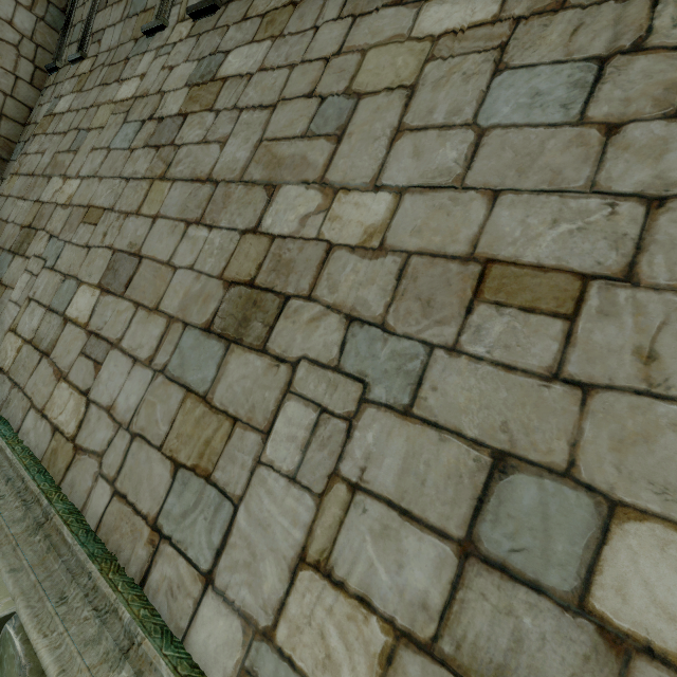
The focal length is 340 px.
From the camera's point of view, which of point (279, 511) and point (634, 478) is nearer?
point (634, 478)

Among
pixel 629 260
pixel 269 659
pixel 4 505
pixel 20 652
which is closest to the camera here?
pixel 629 260

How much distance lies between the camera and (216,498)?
172 centimetres

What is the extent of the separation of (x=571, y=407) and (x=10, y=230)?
6.19 meters

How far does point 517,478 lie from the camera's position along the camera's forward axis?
46.3 inches

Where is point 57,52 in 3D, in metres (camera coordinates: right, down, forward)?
(-4.87, -4.96, 5.87)

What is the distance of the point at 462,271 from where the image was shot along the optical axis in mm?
1493

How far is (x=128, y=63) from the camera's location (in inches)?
167

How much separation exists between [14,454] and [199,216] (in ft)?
7.32

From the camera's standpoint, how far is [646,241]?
4.01 ft

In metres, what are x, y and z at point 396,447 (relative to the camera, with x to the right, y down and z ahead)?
(0.24, 0.45, 1.39)

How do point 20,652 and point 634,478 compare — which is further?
point 20,652

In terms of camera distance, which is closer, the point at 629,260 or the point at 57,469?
the point at 629,260

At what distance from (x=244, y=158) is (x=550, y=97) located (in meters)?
1.92

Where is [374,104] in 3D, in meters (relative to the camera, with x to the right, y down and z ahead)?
(0.22, -1.42, 2.05)

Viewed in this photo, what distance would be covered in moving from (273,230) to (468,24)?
1590 millimetres

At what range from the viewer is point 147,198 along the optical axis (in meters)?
2.98

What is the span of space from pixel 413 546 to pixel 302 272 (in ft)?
4.62

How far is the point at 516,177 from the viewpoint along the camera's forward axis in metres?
1.51

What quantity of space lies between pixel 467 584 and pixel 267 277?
1721 mm

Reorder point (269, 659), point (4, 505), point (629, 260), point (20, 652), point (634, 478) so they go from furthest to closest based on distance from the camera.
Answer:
1. point (4, 505)
2. point (20, 652)
3. point (269, 659)
4. point (629, 260)
5. point (634, 478)

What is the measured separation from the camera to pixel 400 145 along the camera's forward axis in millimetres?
1861

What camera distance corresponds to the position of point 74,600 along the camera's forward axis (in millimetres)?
1725
